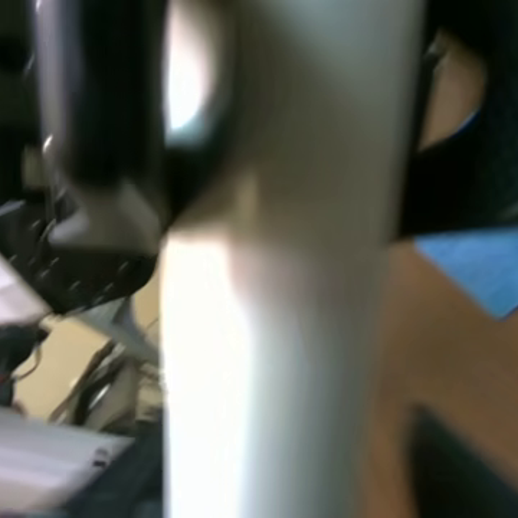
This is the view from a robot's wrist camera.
The gap between the jaw tips and the blue cloth seen at x=500, y=264 is about 16.9 inches.
